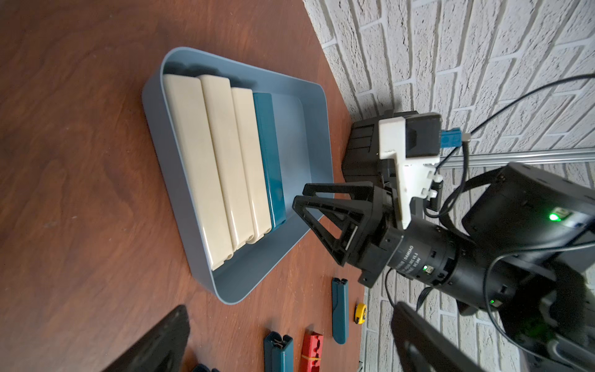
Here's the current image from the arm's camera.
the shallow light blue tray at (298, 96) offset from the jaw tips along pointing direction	30.7 centimetres
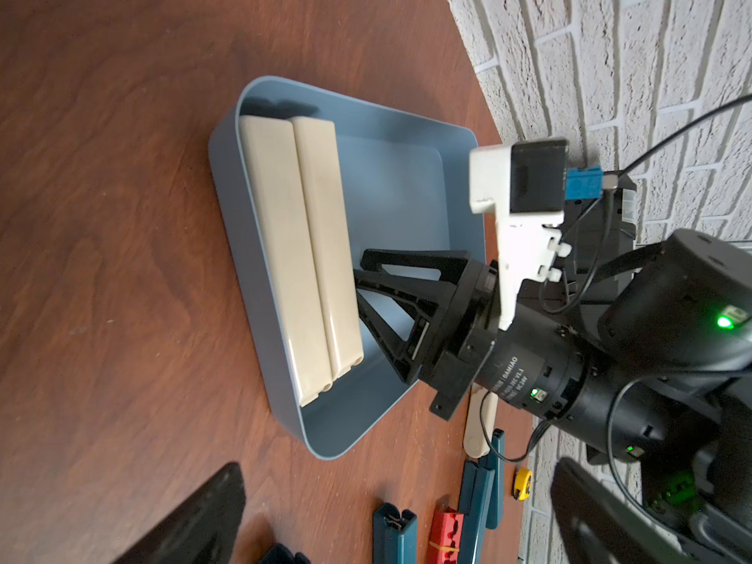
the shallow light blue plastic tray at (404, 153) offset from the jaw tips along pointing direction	25.7 centimetres
